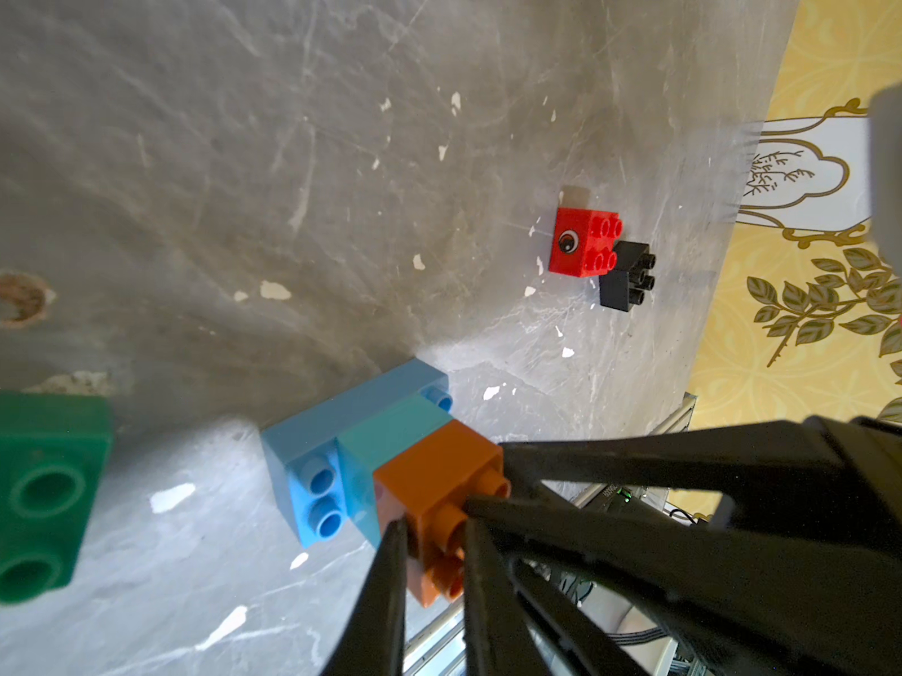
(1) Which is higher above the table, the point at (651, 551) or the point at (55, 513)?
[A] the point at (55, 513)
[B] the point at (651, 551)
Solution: [B] the point at (651, 551)
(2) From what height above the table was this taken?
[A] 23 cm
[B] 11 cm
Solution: [B] 11 cm
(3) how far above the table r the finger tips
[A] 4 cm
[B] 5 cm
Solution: [B] 5 cm
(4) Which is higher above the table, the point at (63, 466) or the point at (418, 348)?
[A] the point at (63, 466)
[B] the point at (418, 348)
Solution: [A] the point at (63, 466)
